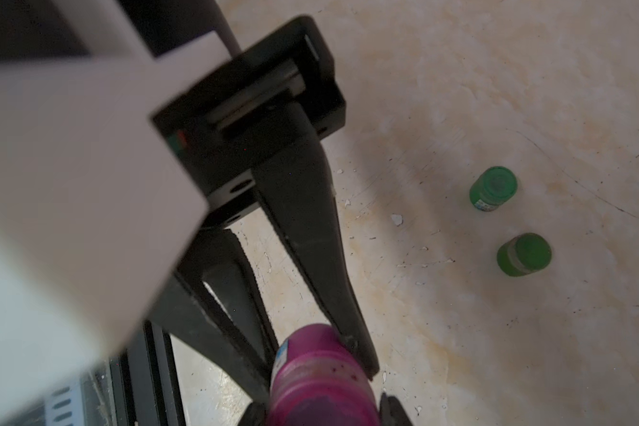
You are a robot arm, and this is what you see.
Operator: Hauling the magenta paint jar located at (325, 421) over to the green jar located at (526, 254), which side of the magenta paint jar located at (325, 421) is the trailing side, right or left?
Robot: left
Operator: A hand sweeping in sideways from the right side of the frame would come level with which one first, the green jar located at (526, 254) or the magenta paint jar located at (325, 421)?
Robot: the green jar
